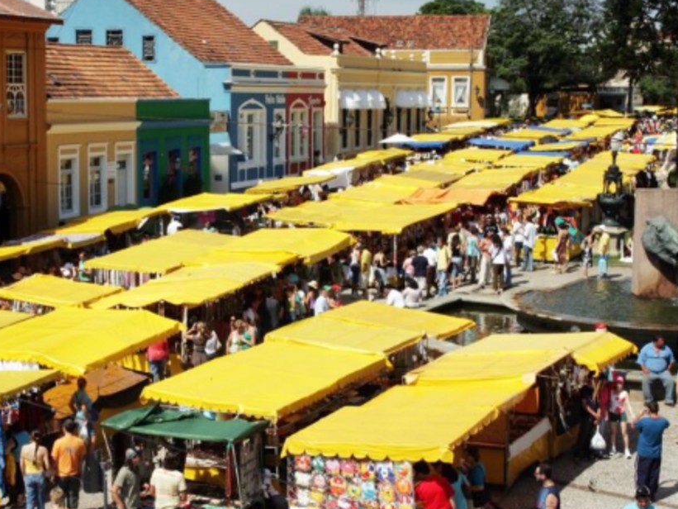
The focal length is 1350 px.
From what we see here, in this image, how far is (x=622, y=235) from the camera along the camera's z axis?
36.1 meters

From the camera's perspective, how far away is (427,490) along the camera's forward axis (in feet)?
47.9

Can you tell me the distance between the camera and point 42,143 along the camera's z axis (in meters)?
34.3

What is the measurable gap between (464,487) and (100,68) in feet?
90.2

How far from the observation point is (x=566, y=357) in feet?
60.8

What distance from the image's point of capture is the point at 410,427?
15217 mm

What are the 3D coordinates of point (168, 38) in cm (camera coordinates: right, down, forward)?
(-627, -793, 4931)

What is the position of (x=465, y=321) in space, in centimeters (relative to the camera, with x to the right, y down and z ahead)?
(205, 109, 2197)

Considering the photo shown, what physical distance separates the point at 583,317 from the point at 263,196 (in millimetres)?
14349

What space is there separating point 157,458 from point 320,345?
3551 mm

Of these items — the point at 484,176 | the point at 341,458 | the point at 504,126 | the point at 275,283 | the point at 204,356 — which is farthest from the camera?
the point at 504,126

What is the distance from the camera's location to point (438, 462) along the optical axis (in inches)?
587

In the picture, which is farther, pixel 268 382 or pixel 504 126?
pixel 504 126

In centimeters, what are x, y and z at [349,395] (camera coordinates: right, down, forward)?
(15, 198, 1893)

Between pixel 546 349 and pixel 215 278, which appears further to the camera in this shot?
pixel 215 278

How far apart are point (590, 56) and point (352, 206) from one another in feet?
103

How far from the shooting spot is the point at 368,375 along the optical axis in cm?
1824

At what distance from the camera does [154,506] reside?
1527 centimetres

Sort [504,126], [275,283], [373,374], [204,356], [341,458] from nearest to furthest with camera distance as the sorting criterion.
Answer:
[341,458] < [373,374] < [204,356] < [275,283] < [504,126]

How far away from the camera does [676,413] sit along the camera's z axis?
69.5 ft

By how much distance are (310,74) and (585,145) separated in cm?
1318

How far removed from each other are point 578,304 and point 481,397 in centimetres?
1100

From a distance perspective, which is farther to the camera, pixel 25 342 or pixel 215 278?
pixel 215 278
